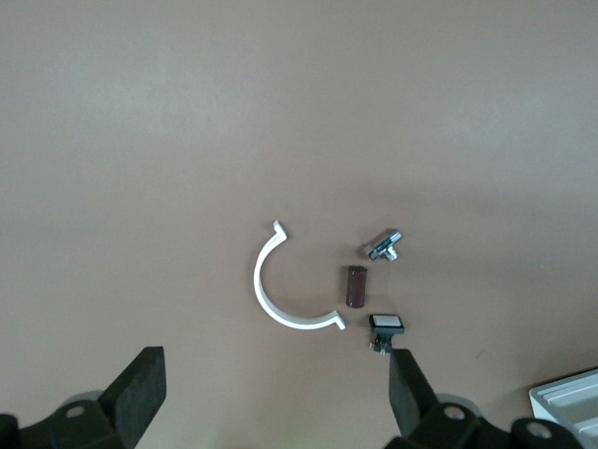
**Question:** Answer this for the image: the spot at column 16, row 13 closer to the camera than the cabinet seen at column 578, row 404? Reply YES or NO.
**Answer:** YES.

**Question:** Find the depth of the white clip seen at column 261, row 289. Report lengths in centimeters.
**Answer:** 60.0

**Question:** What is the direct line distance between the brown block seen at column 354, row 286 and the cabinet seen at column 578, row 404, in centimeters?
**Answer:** 43.9

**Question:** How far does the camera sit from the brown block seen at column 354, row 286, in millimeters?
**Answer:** 588

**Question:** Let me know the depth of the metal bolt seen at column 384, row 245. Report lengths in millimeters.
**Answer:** 578

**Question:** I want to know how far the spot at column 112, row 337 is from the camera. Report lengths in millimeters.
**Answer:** 621

